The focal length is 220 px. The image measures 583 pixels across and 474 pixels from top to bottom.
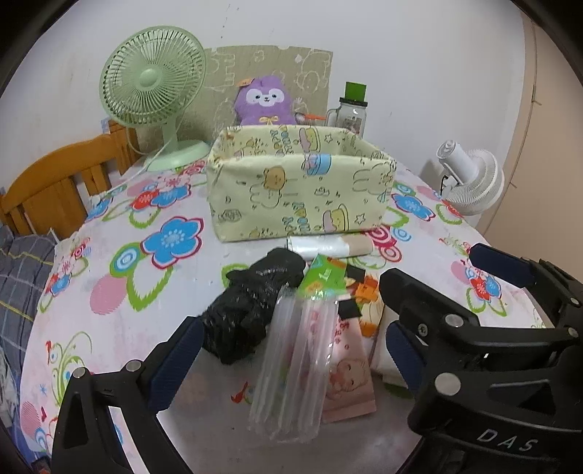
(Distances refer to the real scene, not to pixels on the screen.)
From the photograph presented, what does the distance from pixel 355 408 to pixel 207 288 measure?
0.537 feet

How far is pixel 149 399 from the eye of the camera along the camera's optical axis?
2.15 inches

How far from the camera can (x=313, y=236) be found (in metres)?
0.259

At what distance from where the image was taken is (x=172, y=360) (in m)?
0.075

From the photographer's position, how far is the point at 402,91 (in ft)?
1.721

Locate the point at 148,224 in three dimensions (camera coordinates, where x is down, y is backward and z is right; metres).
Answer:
(-0.043, -0.265, -0.204)

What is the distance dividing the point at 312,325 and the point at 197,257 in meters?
0.146

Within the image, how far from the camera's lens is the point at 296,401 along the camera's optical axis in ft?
0.397

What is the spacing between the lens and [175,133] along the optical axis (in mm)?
416

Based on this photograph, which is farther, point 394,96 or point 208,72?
point 394,96

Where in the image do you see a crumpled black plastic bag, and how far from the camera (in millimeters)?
[251, 310], 155 millimeters

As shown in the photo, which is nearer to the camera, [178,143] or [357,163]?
[357,163]

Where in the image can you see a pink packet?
(351, 379)

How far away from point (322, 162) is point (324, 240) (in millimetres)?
81

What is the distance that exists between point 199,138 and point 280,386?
63.9 centimetres

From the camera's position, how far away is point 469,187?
0.577 metres

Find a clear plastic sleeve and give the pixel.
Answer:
(294, 368)

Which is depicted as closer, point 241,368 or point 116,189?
point 241,368

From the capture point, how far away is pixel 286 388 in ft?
0.415

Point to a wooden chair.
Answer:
[58,182]

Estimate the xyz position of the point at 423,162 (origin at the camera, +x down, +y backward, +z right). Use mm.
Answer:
(-367, -731, 516)
